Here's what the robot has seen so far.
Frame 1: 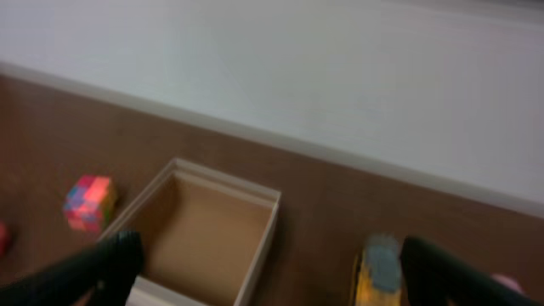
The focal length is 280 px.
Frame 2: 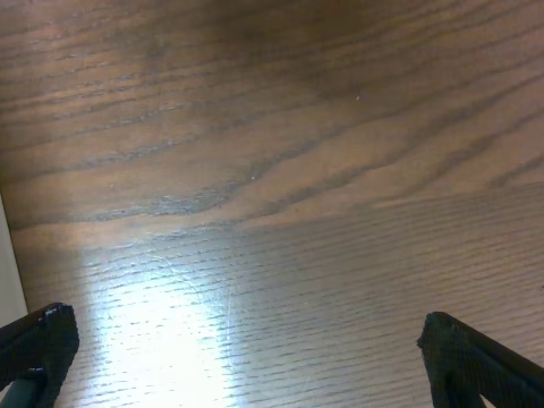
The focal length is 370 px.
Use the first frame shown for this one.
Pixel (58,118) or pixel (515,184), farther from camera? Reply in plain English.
It's pixel (58,118).

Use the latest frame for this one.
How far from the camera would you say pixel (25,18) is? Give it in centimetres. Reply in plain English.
Maybe 17.6 cm.

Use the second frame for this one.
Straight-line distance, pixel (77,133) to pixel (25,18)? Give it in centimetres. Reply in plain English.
My estimate is 6.2 cm.

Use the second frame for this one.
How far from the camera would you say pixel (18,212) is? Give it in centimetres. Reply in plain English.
Approximately 19.1 cm.

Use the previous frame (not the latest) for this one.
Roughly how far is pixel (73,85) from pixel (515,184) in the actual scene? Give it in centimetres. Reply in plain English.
About 115.6 cm, straight-line.

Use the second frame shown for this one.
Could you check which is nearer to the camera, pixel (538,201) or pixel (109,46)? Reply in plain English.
Pixel (109,46), by the look of it.

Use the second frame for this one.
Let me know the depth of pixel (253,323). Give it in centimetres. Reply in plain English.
Depth: 21.6 cm.

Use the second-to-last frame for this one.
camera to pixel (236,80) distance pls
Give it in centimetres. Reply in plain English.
Around 63.7 cm.

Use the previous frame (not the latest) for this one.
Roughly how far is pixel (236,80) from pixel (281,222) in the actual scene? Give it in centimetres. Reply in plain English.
Somewhere around 33.7 cm.

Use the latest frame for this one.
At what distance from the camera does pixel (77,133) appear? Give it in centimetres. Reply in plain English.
18.8 cm or so.

